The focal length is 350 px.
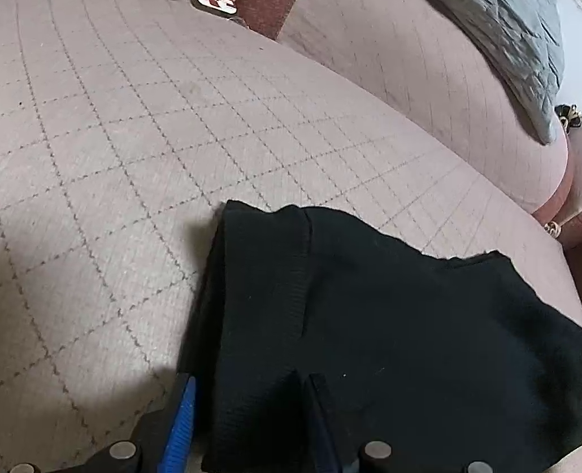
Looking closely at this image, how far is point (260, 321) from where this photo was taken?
0.133 meters

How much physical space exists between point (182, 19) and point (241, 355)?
0.360 m

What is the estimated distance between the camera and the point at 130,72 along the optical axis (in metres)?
0.215

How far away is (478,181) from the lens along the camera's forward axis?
0.486m

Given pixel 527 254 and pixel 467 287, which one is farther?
pixel 527 254

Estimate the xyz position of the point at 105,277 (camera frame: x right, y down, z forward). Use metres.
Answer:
(-0.074, 0.015, 0.125)

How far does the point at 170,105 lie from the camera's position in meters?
0.212

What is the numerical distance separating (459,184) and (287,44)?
29.5 cm

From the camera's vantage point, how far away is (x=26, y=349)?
0.299 ft

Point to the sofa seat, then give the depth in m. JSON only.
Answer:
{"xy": [55, 183], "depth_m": 0.136}

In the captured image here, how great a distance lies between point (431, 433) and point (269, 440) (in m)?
0.106

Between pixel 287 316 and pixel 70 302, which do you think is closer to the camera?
pixel 70 302

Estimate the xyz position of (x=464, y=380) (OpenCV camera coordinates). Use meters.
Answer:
(0.111, 0.084, 0.185)

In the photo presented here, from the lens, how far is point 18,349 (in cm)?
9.0

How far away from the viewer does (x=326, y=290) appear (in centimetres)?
17.1

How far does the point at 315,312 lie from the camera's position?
0.160 metres

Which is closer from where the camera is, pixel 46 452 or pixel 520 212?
pixel 46 452

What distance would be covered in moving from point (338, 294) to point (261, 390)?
0.072 meters
